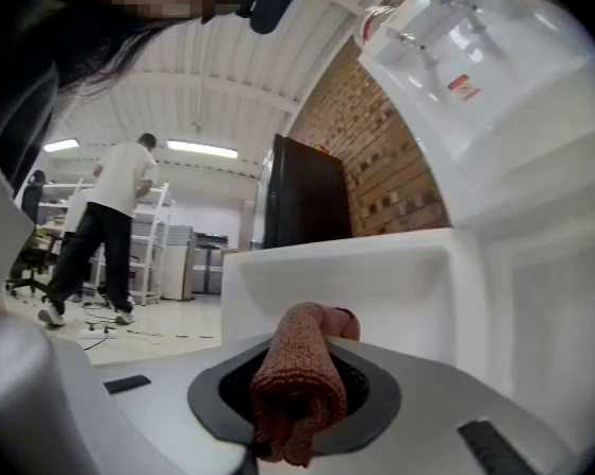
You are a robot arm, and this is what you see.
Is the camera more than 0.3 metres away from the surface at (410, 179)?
Yes.
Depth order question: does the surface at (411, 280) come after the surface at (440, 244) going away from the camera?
Yes.
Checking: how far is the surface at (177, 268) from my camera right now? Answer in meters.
About 2.91 metres.
